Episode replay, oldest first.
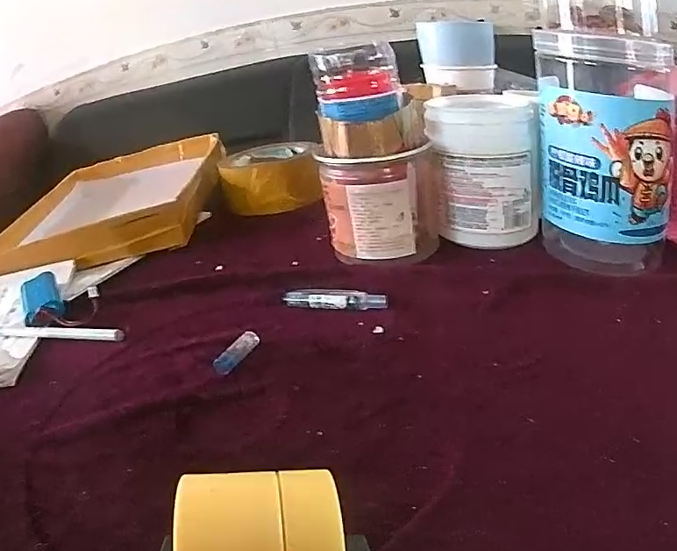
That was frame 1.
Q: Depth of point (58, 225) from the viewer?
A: around 61.9 cm
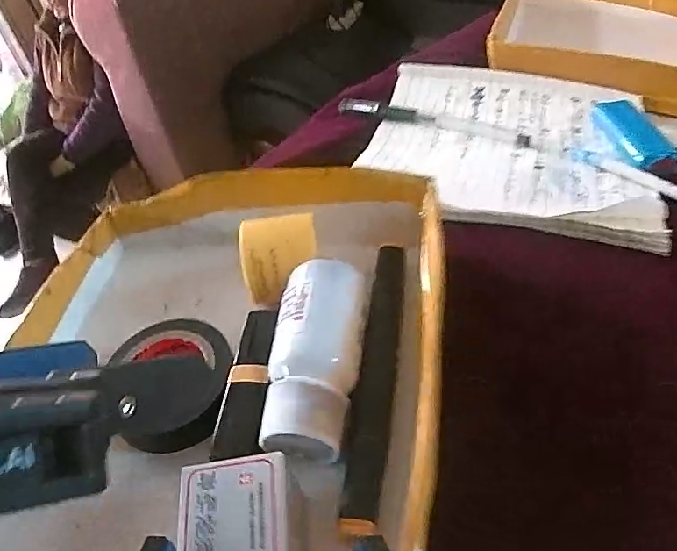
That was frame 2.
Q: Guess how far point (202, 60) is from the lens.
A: around 124.8 cm
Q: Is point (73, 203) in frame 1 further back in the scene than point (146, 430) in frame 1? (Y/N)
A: Y
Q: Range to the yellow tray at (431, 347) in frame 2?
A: around 17.0 cm
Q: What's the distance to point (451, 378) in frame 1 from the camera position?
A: around 26.8 cm
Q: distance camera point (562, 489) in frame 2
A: around 16.9 cm
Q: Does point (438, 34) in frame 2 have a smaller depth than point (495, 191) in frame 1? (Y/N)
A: N
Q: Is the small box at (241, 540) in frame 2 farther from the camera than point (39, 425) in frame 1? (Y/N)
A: N
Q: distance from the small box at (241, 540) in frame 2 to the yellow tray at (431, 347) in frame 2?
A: around 8.4 cm
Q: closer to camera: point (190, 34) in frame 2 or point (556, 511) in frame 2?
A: point (556, 511) in frame 2
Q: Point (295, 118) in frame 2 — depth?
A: around 126.2 cm
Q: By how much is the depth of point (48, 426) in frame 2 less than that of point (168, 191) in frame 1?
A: 57.4 cm
